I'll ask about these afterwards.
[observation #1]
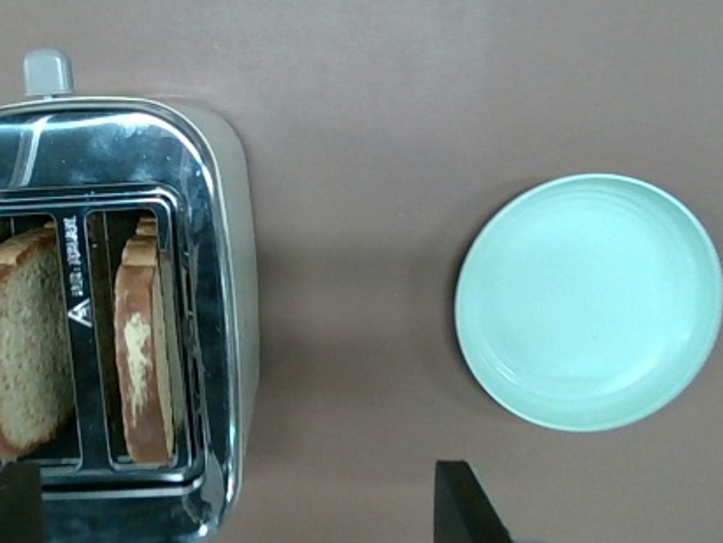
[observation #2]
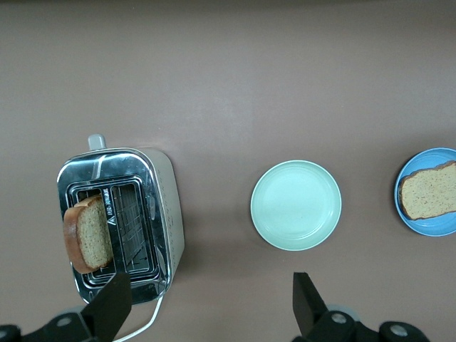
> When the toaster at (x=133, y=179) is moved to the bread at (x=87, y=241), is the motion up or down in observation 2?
Down.
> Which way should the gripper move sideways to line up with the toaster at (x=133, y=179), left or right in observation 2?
Left.
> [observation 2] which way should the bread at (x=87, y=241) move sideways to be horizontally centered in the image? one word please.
Right.
